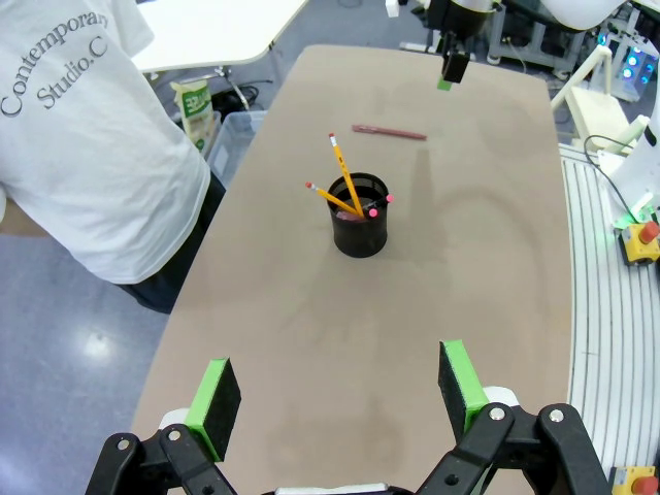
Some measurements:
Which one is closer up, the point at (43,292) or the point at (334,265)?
The point at (334,265) is the nearer one.
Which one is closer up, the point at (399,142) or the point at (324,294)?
The point at (324,294) is the nearer one.
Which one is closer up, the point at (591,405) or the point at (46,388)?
The point at (591,405) is the nearer one.
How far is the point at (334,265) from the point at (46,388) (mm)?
Just about 1851 mm.
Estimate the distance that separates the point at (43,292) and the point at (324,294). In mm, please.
Around 2035 mm, point to point.
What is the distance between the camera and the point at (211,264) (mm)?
It's roughly 581 mm from the lens.
